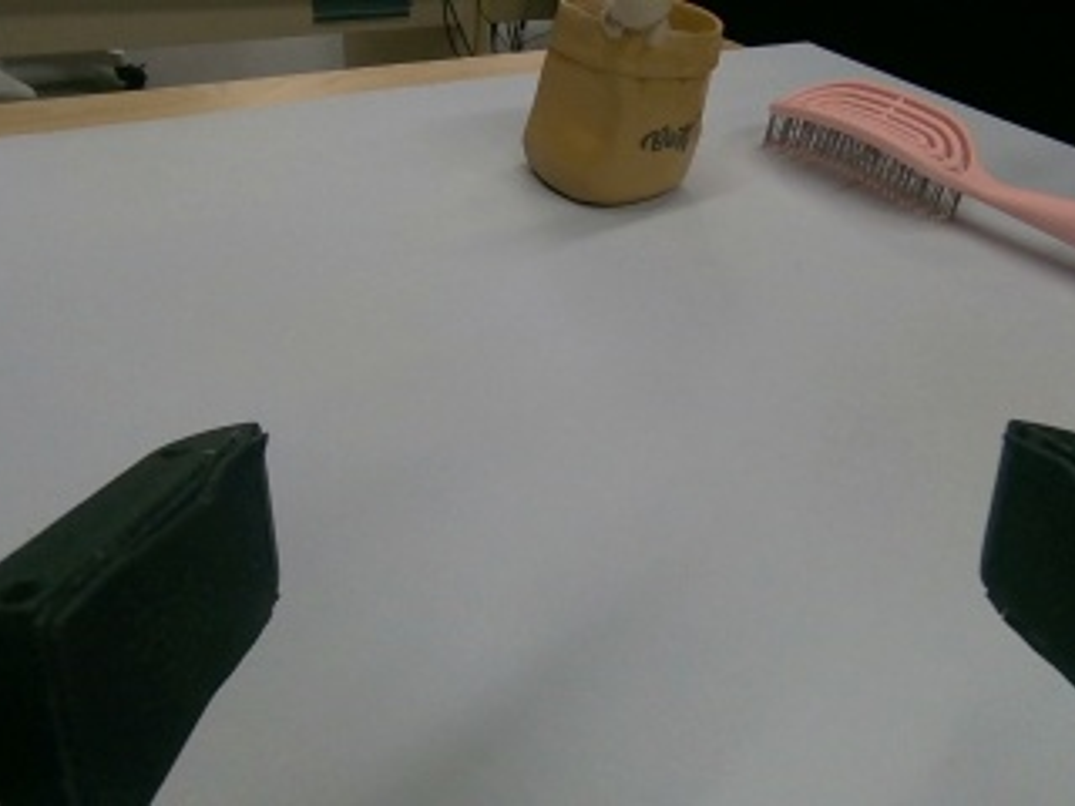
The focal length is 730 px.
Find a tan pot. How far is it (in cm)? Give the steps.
Position in the image: (623, 88)
Edge pixels: (538, 78), (701, 119)
Size in pixels = √((701 − 538)² + (119 − 78)²) = 168 px
True size ≈ 7.7 cm
Distance from the camera = focal length × true size / size in pixels = 730 × 7.7 / 168 = 33.5 cm
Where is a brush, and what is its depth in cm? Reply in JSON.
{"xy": [854, 125], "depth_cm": 38.4}
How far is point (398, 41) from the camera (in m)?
1.775
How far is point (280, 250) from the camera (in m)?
0.279
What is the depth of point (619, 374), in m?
0.250
